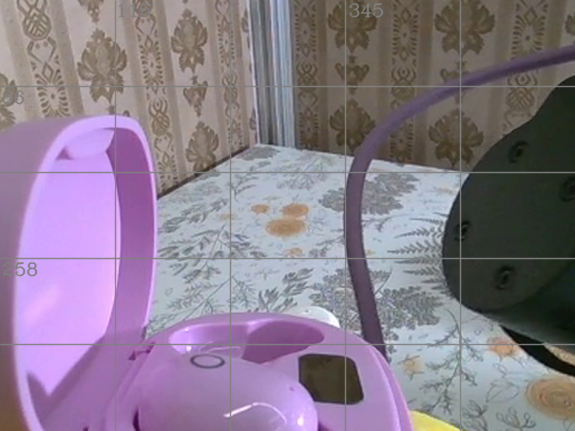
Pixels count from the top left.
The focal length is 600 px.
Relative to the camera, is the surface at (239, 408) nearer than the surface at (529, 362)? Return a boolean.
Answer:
True
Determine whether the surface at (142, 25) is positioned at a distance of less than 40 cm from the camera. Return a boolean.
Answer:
False
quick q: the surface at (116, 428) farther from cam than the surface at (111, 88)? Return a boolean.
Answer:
False
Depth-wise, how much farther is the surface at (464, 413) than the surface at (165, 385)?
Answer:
~30.1 cm.
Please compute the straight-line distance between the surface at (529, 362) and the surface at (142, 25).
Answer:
~50.3 cm.
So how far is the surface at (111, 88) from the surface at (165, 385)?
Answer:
~60.5 cm.
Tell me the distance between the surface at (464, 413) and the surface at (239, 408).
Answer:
~34.0 cm.
